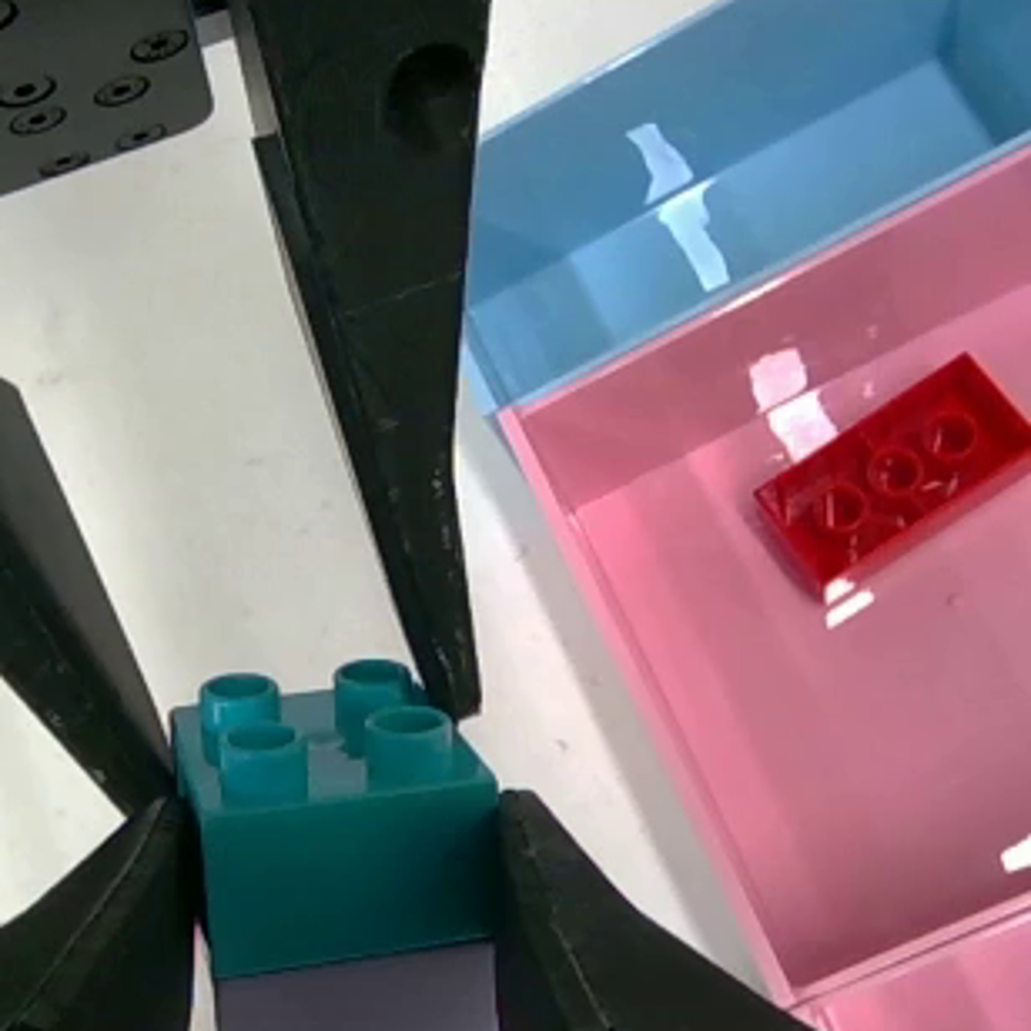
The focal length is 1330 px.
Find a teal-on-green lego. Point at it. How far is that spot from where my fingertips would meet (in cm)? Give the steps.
Where the fingertips would meet: at (348, 826), depth ≈ 14.9 cm
Teal-on-green lego: at (346, 805), depth ≈ 13.6 cm
Ahead = object depth - fingertip depth = 13.6 - 14.9 = -1.3 cm
Right of the fingertips ≈ 0.0 cm
Down from the fingertips ≈ -0.4 cm
Distance = sqrt(ahead^2 + right^2 + down^2) = sqrt((-1.3)^2 + 0.0^2 + (-0.4)^2) = 1.4 cm
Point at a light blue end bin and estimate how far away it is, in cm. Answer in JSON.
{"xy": [935, 35], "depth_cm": 36.7}
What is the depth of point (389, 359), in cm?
12.3
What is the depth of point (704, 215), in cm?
38.8
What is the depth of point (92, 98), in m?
0.14
